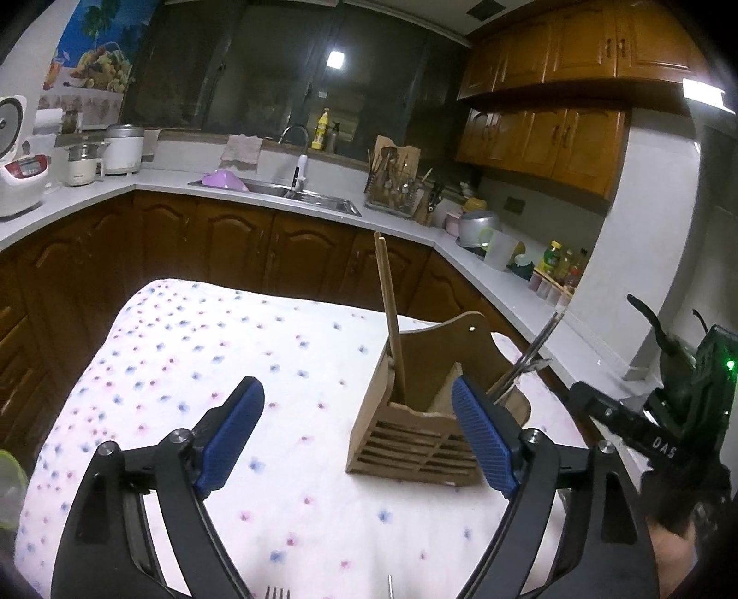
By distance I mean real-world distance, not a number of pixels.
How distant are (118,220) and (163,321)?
0.97 metres

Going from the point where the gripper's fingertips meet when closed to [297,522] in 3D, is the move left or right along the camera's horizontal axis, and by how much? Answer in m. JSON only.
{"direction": "left", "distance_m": 0.051}

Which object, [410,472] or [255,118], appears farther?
[255,118]

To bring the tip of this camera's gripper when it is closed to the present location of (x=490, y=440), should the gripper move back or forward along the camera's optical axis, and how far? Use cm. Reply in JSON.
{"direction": "back", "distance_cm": 5.3}

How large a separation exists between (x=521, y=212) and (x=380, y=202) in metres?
0.82

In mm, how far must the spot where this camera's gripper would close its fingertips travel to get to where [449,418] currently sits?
128

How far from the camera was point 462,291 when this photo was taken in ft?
3.21

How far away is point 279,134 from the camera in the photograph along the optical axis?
4.953ft

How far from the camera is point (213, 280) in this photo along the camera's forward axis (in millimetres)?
1201

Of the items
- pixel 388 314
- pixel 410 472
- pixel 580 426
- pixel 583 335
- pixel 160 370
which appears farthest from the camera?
pixel 583 335

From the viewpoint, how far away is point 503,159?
115.9 centimetres

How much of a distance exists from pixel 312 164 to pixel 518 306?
131.1 cm

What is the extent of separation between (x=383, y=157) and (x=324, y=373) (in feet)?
4.39

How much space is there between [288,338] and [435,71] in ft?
6.56

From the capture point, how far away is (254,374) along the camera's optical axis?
344 millimetres

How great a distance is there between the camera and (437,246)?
120.4 cm

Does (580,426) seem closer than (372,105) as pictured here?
Yes

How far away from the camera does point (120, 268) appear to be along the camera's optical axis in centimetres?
98.6

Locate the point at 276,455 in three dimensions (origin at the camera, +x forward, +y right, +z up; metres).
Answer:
(0.255, -0.080, -0.156)

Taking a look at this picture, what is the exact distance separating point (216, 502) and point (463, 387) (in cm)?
23.5

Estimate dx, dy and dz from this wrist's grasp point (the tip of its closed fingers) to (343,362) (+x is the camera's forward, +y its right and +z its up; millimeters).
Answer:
(284, -17, -53)

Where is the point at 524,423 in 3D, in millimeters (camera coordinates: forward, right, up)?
(212, 156, -111)

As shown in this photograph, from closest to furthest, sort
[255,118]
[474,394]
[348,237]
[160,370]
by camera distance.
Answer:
1. [474,394]
2. [160,370]
3. [348,237]
4. [255,118]

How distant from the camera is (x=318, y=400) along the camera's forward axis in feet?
1.11

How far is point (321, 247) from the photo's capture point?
120.1cm

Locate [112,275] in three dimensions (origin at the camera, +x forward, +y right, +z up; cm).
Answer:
(92.5, -108.1, 12.3)
